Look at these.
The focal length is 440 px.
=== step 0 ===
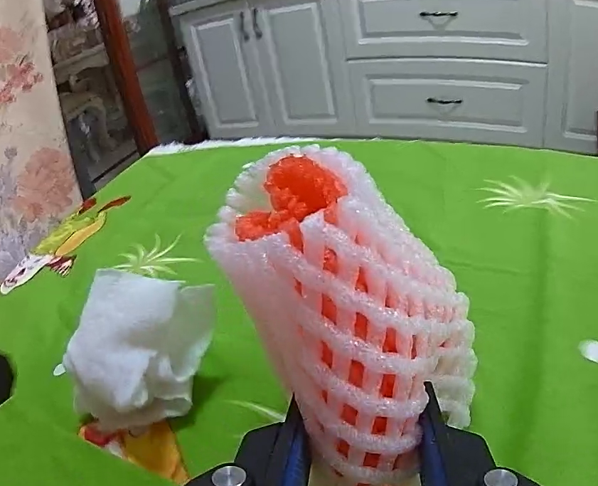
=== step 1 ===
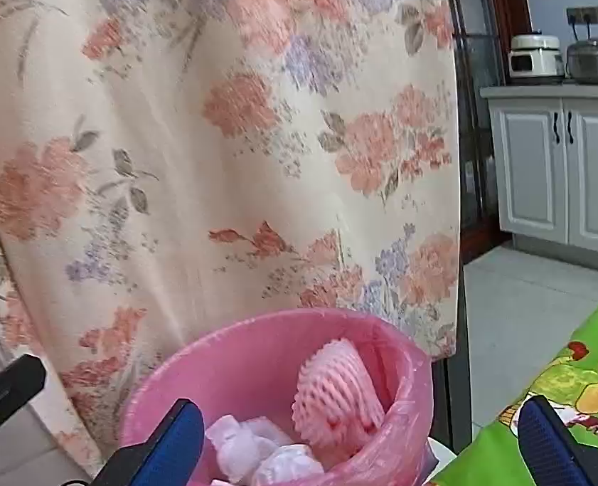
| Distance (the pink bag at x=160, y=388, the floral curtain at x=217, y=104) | 12 inches |
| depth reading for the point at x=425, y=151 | 25 inches |
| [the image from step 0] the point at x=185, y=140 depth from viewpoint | 87 inches |
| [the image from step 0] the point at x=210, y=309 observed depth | 7 inches |
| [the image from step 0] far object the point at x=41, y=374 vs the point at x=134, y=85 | the point at x=134, y=85 |
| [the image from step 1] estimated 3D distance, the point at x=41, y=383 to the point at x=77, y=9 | 15 inches |
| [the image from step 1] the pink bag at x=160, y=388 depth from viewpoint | 14 inches |
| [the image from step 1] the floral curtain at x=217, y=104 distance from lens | 18 inches |
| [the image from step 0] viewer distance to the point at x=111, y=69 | 70 inches |
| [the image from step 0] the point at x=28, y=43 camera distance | 22 inches |
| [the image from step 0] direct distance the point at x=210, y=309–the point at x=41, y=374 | 5 inches |
